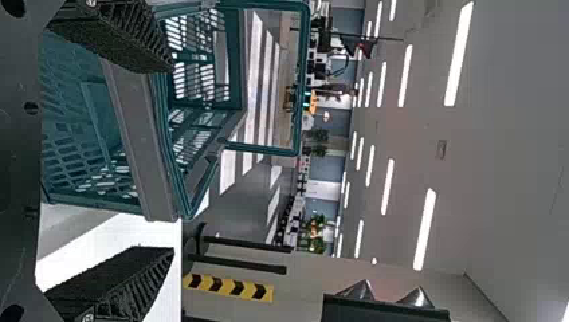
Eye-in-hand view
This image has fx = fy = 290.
1. What's the z-distance of the spot at x=321, y=180 from the camera? (in metres)
11.57m
2. Work out how far the spot at x=364, y=31 is from the camera's viewpoint. (in metres)
10.17m
3. Is the spot at x=458, y=255 nearer to the camera than the spot at x=317, y=23, or the other way round?
The spot at x=458, y=255
4. Which has the larger depth value, the spot at x=340, y=112 or the spot at x=474, y=177?
The spot at x=340, y=112
5. Distance of the spot at x=490, y=149 from the lens? (in metres)
2.80m
